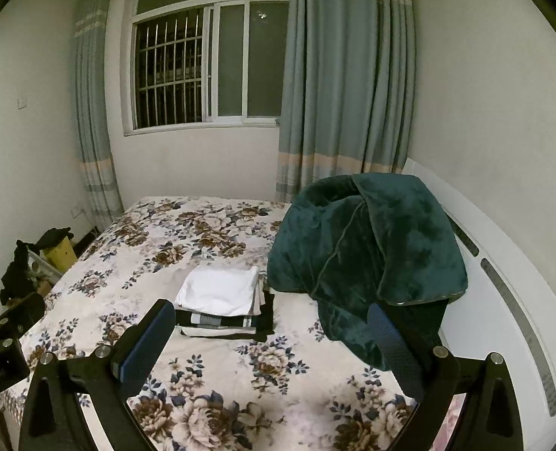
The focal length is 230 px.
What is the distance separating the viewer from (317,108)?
1306 millimetres

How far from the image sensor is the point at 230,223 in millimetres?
1237

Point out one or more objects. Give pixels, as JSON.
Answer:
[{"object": "white headboard", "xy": [508, 303]}]

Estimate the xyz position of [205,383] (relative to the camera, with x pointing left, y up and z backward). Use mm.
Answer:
(207, -457, -529)

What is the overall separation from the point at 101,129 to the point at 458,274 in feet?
7.99

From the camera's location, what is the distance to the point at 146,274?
34.55 inches

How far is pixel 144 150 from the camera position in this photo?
155.2 cm

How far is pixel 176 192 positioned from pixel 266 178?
0.73 metres

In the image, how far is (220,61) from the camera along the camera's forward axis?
1310 millimetres

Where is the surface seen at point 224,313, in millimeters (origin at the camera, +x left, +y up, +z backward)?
(145, -243, -592)

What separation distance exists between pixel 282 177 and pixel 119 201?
1501 millimetres

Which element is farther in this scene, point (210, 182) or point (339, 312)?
point (210, 182)

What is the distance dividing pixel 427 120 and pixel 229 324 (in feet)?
4.79

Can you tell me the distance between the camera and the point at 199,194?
5.515ft

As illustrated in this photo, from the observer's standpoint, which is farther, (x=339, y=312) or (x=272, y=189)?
(x=272, y=189)

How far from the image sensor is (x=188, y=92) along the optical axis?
4.954ft

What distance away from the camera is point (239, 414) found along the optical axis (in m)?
0.46
